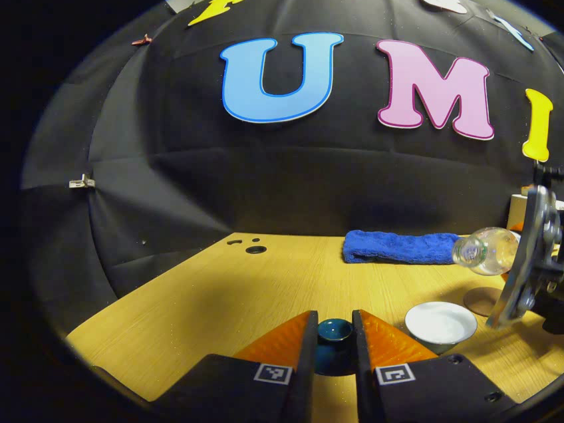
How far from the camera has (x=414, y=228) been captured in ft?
1.662

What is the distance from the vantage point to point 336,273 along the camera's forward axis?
0.384 metres

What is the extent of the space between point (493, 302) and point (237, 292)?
1.343 ft

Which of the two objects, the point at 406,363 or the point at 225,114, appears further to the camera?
the point at 225,114

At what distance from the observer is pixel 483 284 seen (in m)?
0.225

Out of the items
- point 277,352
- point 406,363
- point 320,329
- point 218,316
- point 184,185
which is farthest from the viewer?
point 184,185

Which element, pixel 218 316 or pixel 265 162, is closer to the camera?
pixel 218 316

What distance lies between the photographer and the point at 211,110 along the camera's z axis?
0.489 m

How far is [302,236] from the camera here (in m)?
0.627

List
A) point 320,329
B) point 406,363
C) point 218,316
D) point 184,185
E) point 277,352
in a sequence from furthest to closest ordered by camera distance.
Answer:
point 184,185
point 218,316
point 320,329
point 277,352
point 406,363

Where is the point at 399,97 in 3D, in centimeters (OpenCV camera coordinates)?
(25.0, -30.7, 37.7)

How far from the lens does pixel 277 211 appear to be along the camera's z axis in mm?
606

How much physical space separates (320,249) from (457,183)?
41.6 cm

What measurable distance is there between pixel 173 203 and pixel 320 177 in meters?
0.468

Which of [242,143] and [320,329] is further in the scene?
[242,143]

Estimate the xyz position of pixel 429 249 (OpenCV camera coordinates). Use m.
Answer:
(0.332, 0.102, 0.403)

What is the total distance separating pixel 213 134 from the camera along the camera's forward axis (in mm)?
520

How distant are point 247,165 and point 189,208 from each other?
0.260 m

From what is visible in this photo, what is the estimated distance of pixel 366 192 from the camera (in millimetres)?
504

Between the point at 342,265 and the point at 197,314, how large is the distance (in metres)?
0.304

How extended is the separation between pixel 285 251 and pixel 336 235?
0.537 feet

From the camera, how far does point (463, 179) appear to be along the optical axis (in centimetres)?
40.7

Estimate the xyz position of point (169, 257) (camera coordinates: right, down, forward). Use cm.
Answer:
(-41.8, 17.9, 68.4)
